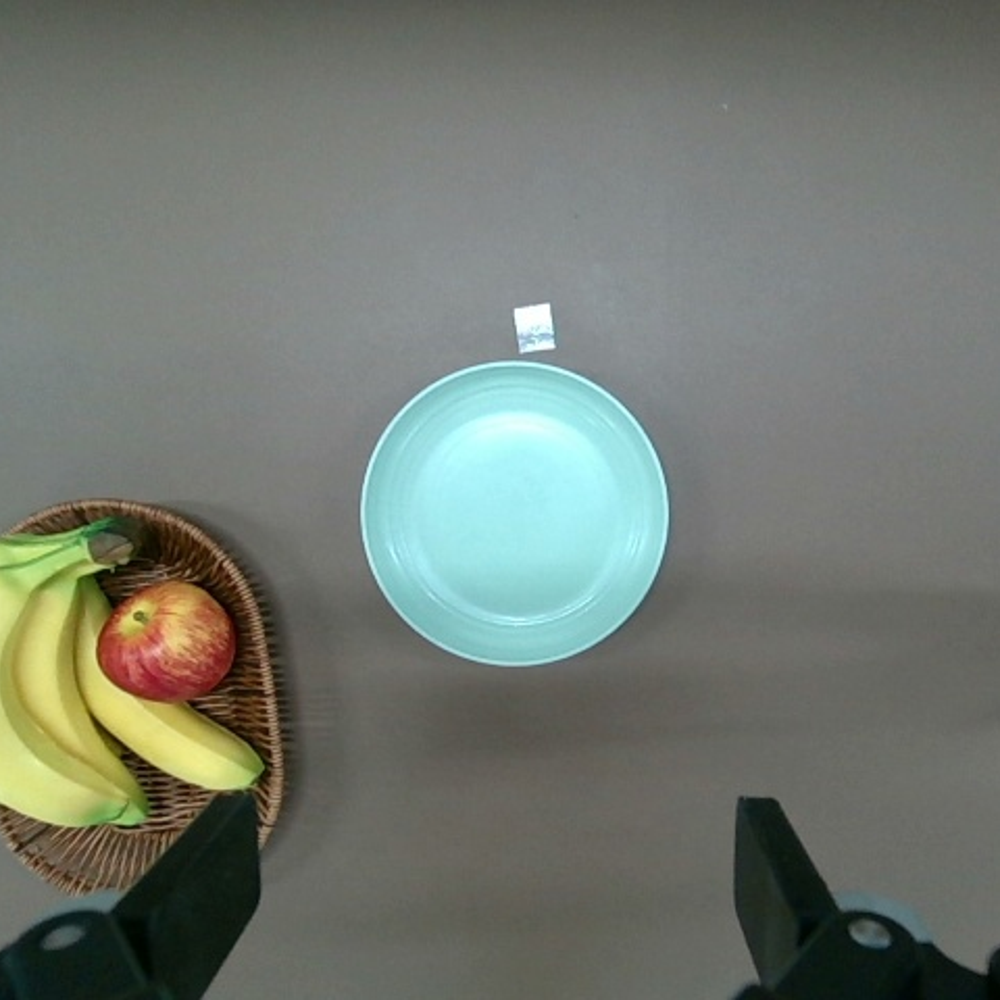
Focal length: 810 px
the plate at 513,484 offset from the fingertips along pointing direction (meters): 0.38
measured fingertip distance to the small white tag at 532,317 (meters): 0.42
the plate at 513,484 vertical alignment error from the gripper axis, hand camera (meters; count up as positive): 0.05
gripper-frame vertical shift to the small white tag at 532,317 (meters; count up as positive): 0.16
